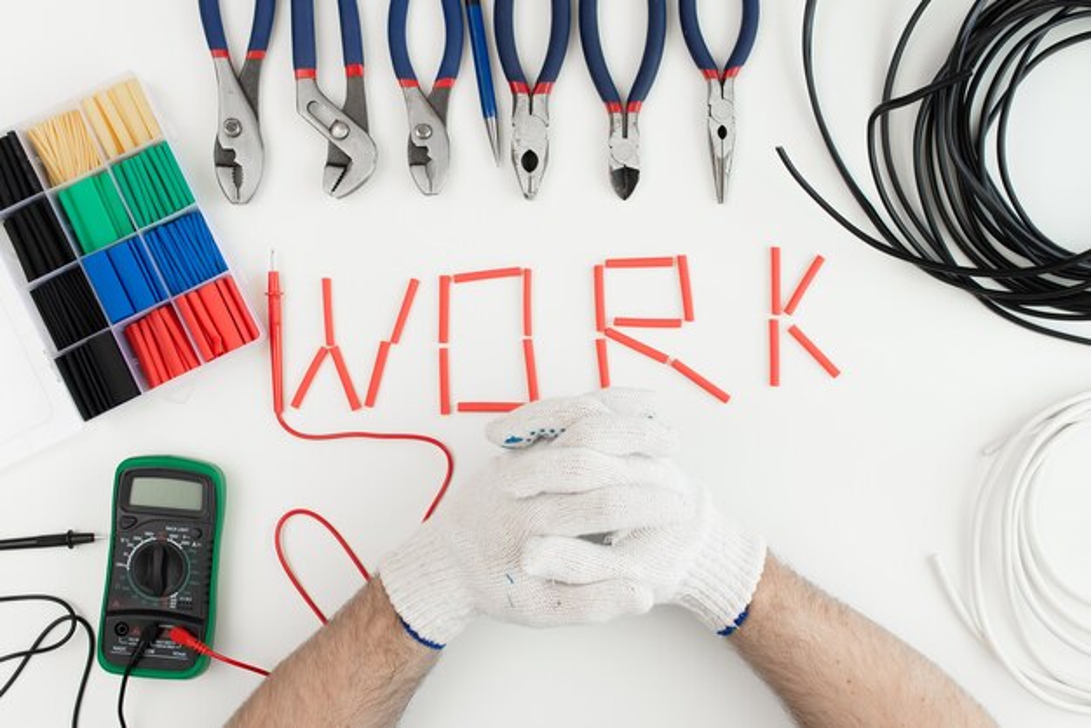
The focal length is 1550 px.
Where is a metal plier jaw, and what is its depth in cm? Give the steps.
Position in the image: (237, 134)
Endpoints: (229, 58), (243, 202)
Apparent size = √((243 − 229)² + (202 − 58)²) = 145 px
Actual size ≈ 9.0 cm
Distance from the camera = focal length × actual size / apparent size = 1550 × 9.0 / 145 = 96.2 cm
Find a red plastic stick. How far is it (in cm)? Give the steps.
Position in the image: (164, 343)
Endpoints: (152, 312), (178, 375)
Apparent size = √((178 − 152)² + (375 − 312)²) = 68 px
Actual size ≈ 4.2 cm
Distance from the camera = focal length × actual size / apparent size = 1550 × 4.2 / 68 = 95.7 cm
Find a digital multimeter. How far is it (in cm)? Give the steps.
Position in the image: (161, 565)
Endpoints: (149, 676), (175, 458)
Apparent size = √((175 − 149)² + (676 − 458)²) = 220 px
Actual size ≈ 13.5 cm
Distance from the camera = focal length × actual size / apparent size = 1550 × 13.5 / 220 = 95.1 cm
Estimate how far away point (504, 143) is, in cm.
96.8
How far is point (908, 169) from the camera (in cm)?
96.2
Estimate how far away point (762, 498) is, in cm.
94.4
